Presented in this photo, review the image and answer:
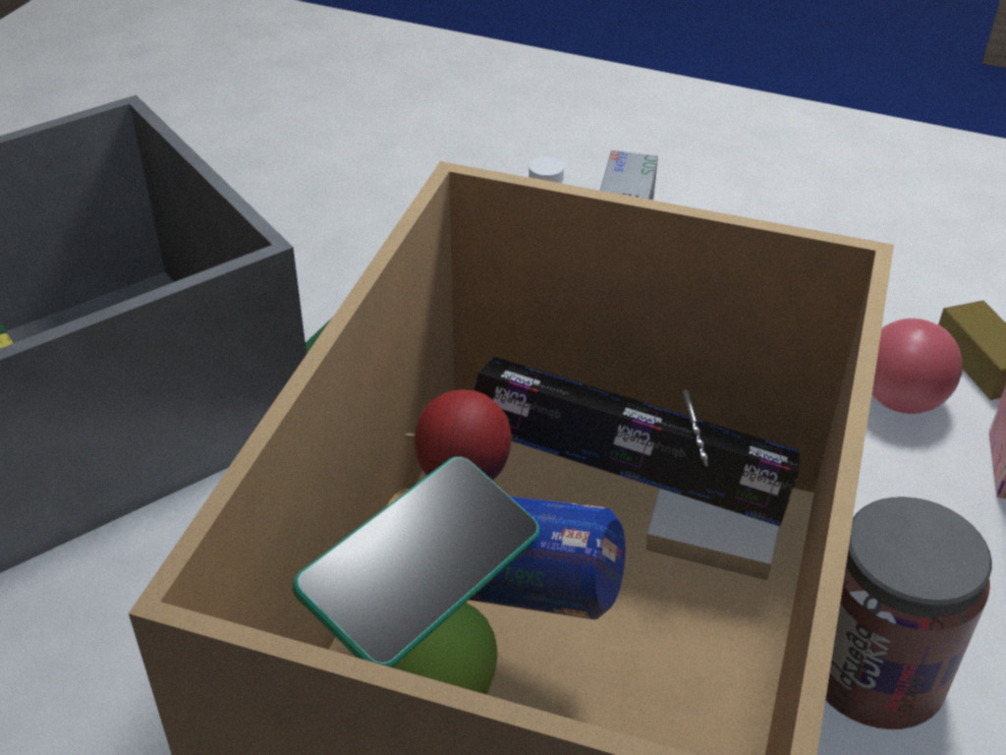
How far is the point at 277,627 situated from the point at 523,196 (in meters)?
0.320

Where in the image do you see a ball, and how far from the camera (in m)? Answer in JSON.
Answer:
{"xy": [916, 366], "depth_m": 0.924}

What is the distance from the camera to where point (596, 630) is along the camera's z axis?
81.0cm

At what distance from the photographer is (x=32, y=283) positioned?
1025 mm

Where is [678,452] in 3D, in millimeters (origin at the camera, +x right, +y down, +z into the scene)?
(114, 49, 806)

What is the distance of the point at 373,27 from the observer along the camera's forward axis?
1.473 meters

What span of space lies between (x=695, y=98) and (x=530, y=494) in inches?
24.59

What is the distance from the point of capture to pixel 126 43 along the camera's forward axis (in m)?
1.435

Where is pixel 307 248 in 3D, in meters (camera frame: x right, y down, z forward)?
(-0.179, -0.119, 1.134)

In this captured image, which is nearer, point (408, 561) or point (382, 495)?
point (408, 561)

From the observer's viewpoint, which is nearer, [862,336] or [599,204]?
[862,336]

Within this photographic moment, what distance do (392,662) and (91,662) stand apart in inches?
10.76

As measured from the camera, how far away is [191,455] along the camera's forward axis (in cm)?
89.3

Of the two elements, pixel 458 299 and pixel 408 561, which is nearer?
pixel 408 561

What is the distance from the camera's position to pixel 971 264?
112.4cm

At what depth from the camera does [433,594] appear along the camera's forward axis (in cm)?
65.2

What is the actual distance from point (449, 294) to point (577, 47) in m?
2.674

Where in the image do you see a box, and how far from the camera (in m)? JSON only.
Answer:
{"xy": [642, 441], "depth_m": 0.810}

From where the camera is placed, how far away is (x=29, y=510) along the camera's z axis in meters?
0.831
